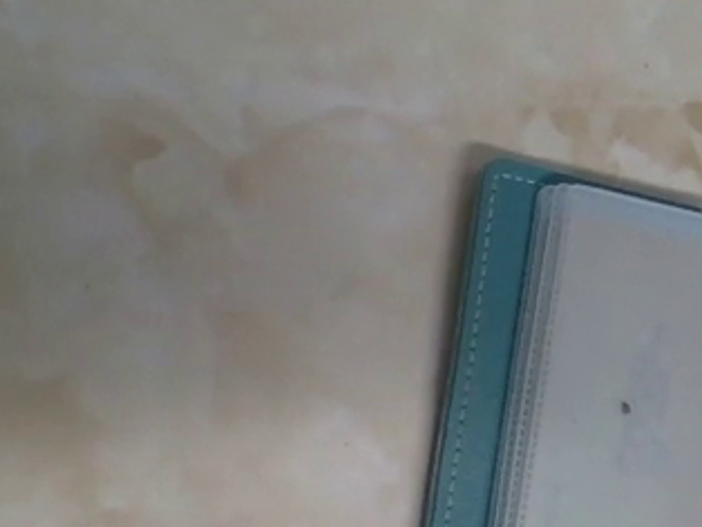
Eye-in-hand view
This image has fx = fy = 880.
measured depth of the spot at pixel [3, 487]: 5.9 inches
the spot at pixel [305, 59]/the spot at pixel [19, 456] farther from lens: the spot at pixel [305, 59]
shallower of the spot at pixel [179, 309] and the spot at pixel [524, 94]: the spot at pixel [179, 309]
